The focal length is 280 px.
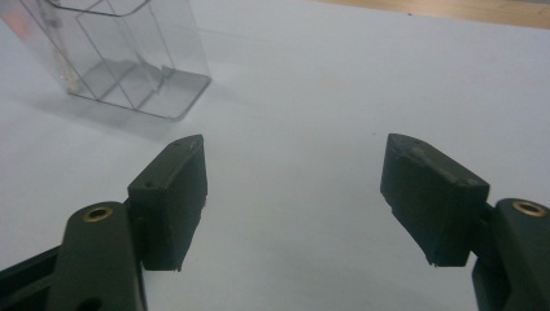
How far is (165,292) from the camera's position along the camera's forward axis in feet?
0.49

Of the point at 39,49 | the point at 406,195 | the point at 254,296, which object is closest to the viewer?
the point at 406,195

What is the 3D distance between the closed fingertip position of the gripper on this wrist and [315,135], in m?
0.10

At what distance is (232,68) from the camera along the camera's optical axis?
0.865ft

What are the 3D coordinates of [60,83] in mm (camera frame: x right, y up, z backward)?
(-188, 63, -246)

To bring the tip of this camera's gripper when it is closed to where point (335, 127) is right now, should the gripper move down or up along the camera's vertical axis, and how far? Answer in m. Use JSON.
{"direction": "up", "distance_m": 0.027}

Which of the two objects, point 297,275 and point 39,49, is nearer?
point 297,275

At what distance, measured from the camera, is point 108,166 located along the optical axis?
203 mm

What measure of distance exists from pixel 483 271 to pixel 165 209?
3.11 inches

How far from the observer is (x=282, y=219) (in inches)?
6.70

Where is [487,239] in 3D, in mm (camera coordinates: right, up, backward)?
(51, -20, -68)

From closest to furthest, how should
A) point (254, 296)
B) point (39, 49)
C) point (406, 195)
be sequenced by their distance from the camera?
point (406, 195), point (254, 296), point (39, 49)

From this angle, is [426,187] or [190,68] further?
[190,68]

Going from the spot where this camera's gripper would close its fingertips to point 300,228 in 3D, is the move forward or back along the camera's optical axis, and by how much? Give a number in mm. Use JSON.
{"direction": "forward", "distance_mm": 54}

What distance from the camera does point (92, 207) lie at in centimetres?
7.0

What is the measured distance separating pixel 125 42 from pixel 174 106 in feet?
0.20

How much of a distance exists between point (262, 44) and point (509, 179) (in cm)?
23.0

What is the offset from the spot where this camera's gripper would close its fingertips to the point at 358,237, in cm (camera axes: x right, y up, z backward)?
(3.9, -4.1, -4.8)

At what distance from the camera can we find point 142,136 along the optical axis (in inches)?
8.60

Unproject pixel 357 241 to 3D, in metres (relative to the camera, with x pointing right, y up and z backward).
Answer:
(0.047, -0.049, -0.159)

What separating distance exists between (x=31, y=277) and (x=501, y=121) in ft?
0.87

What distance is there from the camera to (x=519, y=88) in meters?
0.22

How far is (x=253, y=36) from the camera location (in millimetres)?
294

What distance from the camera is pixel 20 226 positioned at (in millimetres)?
179

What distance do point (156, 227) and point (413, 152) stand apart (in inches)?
3.00

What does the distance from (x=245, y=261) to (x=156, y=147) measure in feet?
0.37

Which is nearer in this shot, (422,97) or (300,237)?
(300,237)
